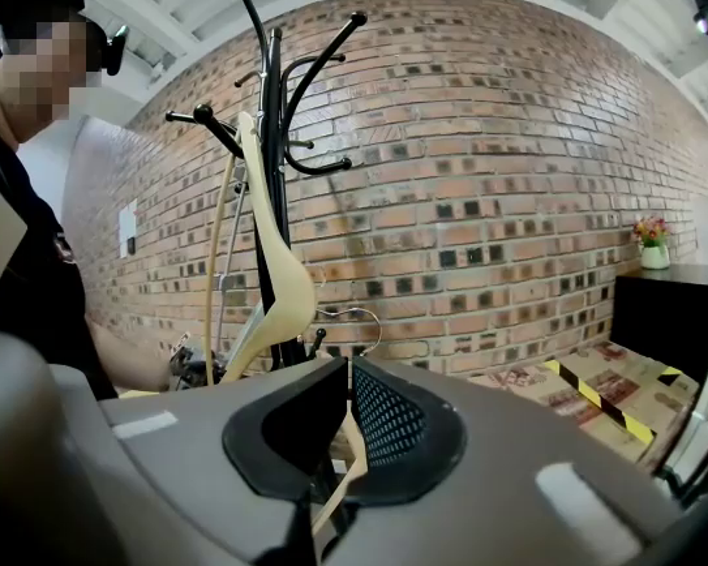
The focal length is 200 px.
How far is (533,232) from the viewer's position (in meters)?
0.42

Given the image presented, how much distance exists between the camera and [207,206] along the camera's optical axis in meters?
0.59

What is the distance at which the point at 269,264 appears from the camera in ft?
0.65

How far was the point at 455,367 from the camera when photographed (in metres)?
0.51

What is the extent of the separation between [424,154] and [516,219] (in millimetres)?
306

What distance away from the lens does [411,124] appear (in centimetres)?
43.3

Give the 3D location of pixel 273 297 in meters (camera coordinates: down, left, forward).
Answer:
(0.022, 0.109, 0.257)

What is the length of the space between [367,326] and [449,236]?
32.3 centimetres

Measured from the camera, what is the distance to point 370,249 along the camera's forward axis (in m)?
0.51

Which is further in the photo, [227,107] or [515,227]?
[227,107]

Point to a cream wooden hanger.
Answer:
(288, 282)

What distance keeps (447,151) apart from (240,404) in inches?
23.97

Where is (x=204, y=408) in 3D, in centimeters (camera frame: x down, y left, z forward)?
(4.0, 4.6, 4.8)

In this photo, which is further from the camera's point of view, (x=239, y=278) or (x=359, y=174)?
(x=239, y=278)

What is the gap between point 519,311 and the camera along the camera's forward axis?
458 mm

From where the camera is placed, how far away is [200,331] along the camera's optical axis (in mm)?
675

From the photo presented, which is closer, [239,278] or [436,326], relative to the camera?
[436,326]

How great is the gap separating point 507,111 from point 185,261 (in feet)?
4.07
